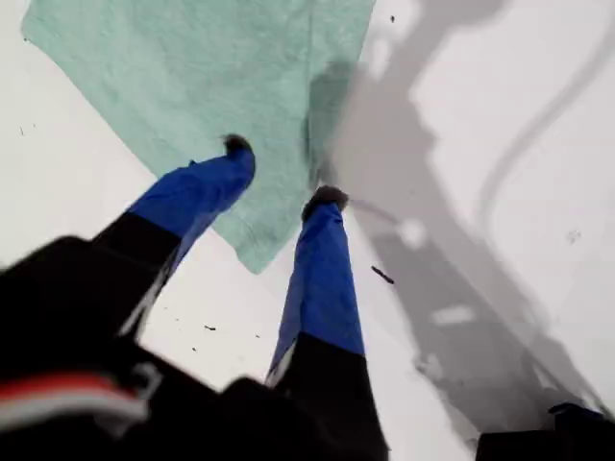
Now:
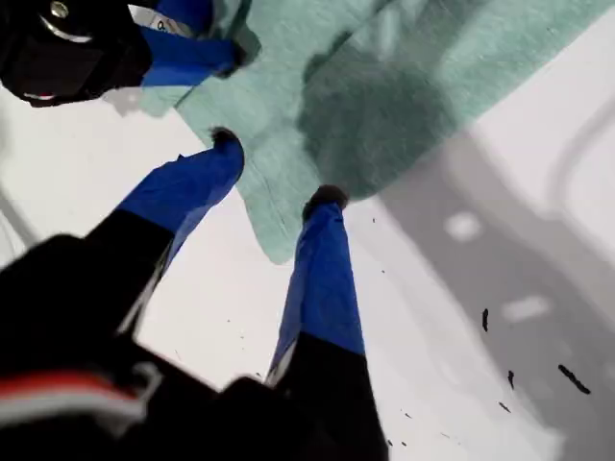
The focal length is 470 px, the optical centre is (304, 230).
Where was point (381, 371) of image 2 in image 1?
[275, 310]
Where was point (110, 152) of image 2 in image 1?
[60, 181]
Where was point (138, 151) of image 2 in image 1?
[81, 174]
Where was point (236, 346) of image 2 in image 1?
[171, 326]
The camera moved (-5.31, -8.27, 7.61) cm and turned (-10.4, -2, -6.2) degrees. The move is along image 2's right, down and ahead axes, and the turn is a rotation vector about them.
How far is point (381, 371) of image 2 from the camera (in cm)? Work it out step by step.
In image 1: (275, 310)
Lens distortion: small
Corrected for the turn = (275, 310) rotated by (10.4, 2, 6.2) degrees = (288, 221)
Disparity in y = 221 − 371 = -150 px
Pixels from centre = 221 − 230 = -9 px
Depth = (focal length × move down − pixels from centre × move ahead) ÷ disparity = (470 × (-8.27) − (-9) × 7.61) ÷ (-150) = (-3886.9 − (-68.49)) ÷ (-150) = -3818.41 ÷ (-150) = 25.5 cm
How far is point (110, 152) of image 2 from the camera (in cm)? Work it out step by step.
In image 1: (60, 181)
Lens distortion: small
Corrected for the turn = (60, 181) rotated by (10.4, 2, 6.2) degrees = (82, 68)
Disparity in y = 68 − 152 = -84 px
Pixels from centre = 68 − 230 = -162 px
Depth = (focal length × move down − pixels from centre × move ahead) ÷ disparity = (470 × (-8.27) − (-162) × 7.61) ÷ (-84) = (-3886.9 − (-1232.82)) ÷ (-84) = -2654.08 ÷ (-84) = 31.6 cm
